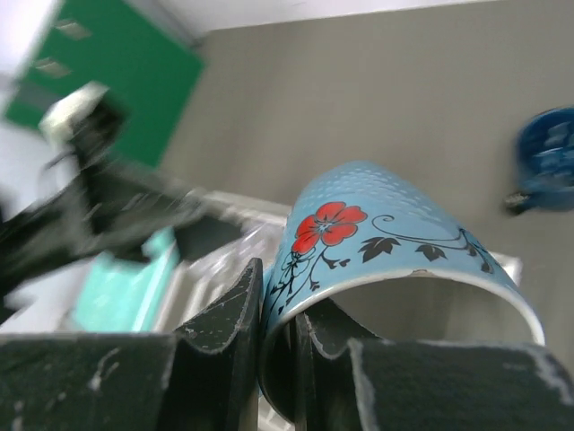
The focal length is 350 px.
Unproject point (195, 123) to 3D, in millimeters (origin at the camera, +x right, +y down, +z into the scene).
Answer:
(-202, -208, 770)

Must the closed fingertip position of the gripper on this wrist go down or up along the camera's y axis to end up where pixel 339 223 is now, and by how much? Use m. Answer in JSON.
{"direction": "up", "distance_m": 0.019}

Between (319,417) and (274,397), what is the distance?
0.186ft

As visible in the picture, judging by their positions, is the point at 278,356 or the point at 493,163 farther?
the point at 493,163

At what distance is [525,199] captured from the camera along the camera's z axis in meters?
0.352

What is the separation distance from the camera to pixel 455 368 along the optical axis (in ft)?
0.105

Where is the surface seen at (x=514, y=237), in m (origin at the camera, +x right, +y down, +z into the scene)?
(0.267, 0.022, 0.409)

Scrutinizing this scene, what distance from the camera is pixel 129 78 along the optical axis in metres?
0.701

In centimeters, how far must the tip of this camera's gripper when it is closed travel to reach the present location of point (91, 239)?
14.3

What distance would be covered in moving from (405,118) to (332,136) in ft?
0.388

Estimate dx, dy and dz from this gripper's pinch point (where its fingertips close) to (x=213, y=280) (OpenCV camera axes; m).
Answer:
(-0.091, 0.060, 0.308)

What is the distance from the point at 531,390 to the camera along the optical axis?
31mm

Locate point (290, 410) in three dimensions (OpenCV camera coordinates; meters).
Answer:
(0.001, 0.064, 0.116)

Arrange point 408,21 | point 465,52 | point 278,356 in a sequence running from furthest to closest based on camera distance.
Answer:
1. point 408,21
2. point 465,52
3. point 278,356

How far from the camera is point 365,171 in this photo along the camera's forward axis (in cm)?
15.1

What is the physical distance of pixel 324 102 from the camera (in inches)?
23.99

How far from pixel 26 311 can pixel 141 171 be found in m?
0.712

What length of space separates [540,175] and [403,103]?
21.3 cm

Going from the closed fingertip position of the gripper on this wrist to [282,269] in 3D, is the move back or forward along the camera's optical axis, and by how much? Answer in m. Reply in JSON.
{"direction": "back", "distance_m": 0.032}

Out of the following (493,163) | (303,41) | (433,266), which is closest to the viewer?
(433,266)

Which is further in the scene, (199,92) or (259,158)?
(199,92)

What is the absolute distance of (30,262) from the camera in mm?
271

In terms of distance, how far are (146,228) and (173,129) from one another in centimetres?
62.1

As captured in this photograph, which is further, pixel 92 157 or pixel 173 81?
pixel 173 81

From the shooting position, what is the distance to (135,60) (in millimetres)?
703

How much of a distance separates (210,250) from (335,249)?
235mm

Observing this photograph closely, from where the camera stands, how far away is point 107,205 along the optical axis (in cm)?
23.7
